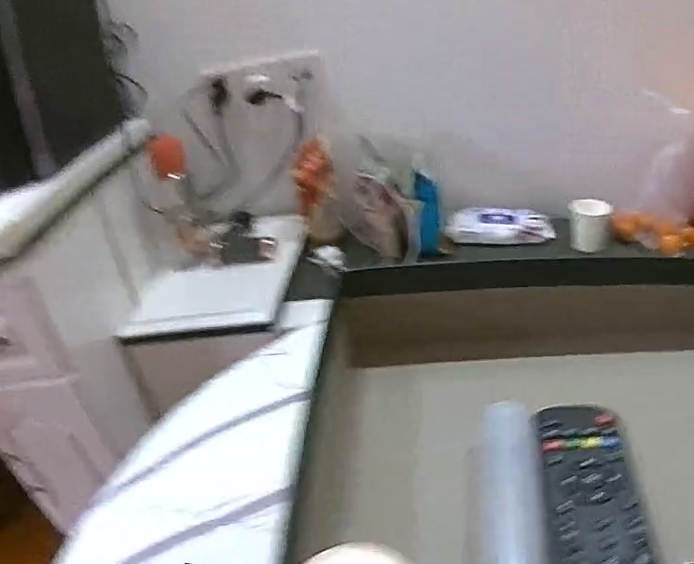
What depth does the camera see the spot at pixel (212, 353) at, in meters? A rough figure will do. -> 0.98 meters
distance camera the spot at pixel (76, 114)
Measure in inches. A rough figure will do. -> 37 inches
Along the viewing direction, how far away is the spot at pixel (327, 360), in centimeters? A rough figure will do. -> 28 centimeters
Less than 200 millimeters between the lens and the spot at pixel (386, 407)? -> No
